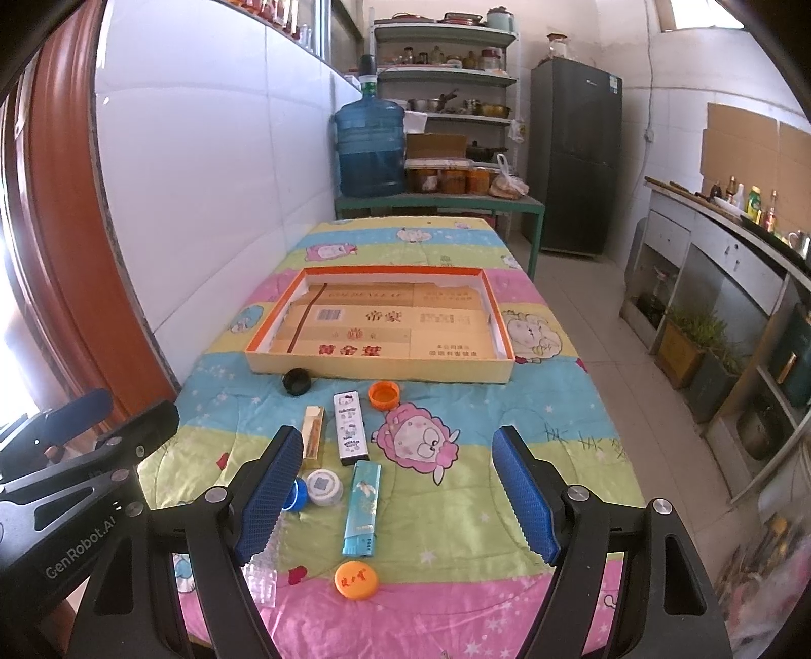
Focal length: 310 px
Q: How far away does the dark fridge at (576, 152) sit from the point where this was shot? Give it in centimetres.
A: Roughly 153.1cm.
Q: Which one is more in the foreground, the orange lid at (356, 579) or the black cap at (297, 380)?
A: The orange lid.
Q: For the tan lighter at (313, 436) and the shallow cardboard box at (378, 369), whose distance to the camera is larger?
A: The shallow cardboard box.
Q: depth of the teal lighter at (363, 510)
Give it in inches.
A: Roughly 8.4in.
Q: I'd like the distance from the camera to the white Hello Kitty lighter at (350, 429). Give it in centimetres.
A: Roughly 27.4cm.
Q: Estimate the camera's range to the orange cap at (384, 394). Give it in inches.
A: Roughly 12.4in.
